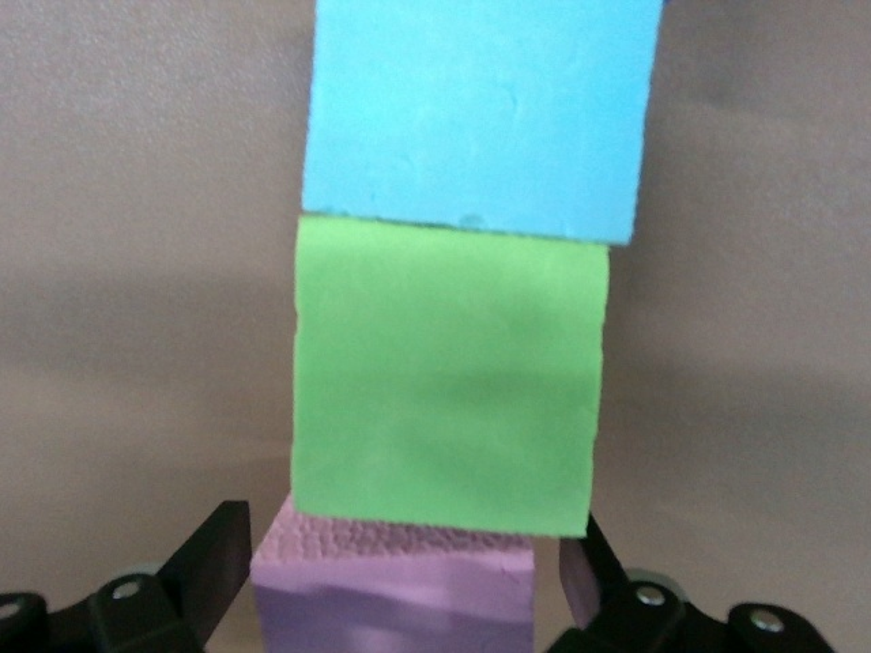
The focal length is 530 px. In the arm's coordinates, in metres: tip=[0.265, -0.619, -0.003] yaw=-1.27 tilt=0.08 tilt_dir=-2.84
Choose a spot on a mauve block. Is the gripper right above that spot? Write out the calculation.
Mauve block: pixel (395, 612)
Going straight down, the gripper lands at: (407, 525)
Offset right in the image ≈ 0.000 m
Offset up in the image ≈ 0.011 m (measured in the arm's xy plane; from this camera angle, the point appears below the landing spot)
Image right, in the arm's axes = (cos(yaw), sin(yaw)) = (cos(-1.27), sin(-1.27)) = (0.296, -0.955)
Image up, in the arm's axes = (-sin(yaw), cos(yaw)) = (0.955, 0.296)
Move = offset right × image right + offset up × image up = 0.000 × (0.296, -0.955) + 0.011 × (0.955, 0.296) = (0.011, 0.003) m
Target = tip + move = (0.265, -0.619) + (0.011, 0.003) = (0.276, -0.616) m
Length of the move = √(0.011² + 0.003²) = 0.011 m
Lined up (within 0.02 m)? 0.011 < 0.02, so yes
